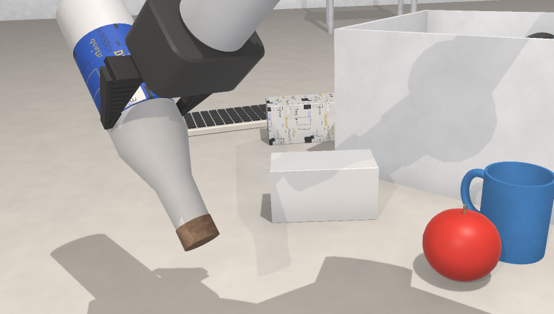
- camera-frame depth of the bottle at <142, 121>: 38.9 cm
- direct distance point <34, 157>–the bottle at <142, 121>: 64.1 cm
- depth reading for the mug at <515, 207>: 51.8 cm
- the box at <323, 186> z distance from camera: 63.0 cm
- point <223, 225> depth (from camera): 65.0 cm
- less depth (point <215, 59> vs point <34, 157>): point <215, 59>
